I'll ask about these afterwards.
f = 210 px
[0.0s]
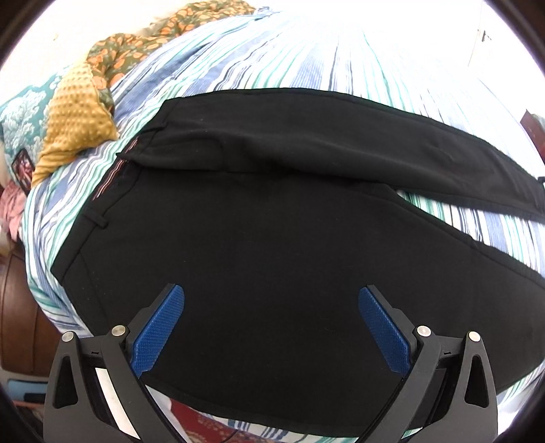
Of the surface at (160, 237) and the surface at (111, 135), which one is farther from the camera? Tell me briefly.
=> The surface at (111, 135), by depth.
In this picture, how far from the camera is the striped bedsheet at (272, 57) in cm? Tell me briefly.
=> Its depth is about 36.5 cm.
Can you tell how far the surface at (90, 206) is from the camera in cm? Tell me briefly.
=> 19.3 cm.
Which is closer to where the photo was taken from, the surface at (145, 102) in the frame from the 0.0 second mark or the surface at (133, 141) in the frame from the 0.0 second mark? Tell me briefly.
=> The nearer one is the surface at (133, 141) in the frame from the 0.0 second mark.
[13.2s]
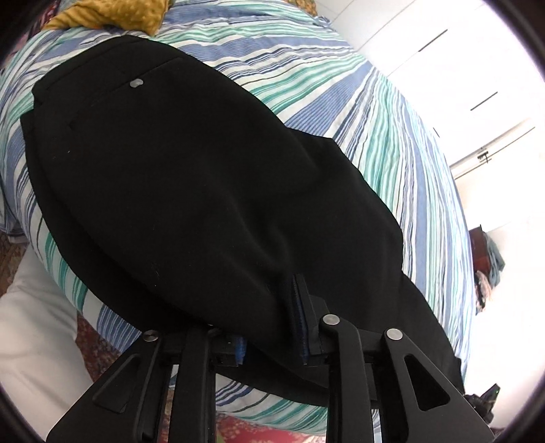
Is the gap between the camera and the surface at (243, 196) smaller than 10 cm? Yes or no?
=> no
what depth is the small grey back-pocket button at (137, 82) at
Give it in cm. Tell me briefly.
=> It's 11.5 cm away.
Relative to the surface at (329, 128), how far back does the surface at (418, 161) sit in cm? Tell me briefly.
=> My estimate is 21.1 cm.
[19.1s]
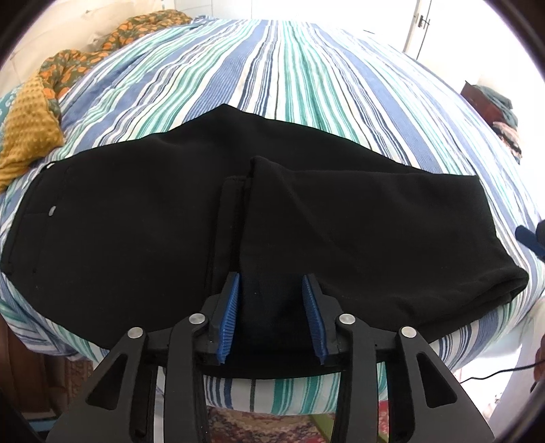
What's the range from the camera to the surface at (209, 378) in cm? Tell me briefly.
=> I'd estimate 10.0 cm.
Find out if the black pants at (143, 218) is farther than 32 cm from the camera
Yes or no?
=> no
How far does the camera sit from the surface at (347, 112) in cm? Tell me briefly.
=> 27.1 cm.
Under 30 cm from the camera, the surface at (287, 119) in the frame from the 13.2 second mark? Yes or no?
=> yes
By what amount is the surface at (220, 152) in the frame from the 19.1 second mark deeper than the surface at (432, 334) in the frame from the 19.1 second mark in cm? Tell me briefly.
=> Just about 7.2 cm.
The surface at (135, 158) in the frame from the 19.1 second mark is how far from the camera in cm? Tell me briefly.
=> The depth is 16.4 cm.
